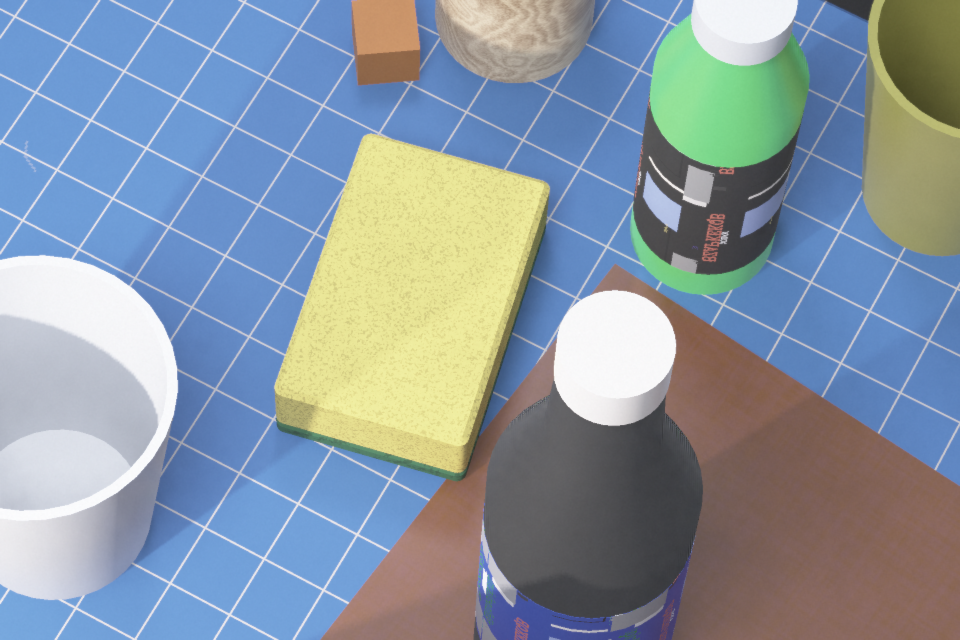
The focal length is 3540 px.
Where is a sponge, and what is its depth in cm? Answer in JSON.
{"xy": [412, 307], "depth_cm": 111.7}
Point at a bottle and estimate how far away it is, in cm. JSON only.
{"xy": [718, 144], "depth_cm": 106.5}
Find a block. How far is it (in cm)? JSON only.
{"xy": [385, 41], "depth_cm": 117.1}
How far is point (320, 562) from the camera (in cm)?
111.3
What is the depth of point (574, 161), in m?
1.177
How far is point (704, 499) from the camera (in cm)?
112.6
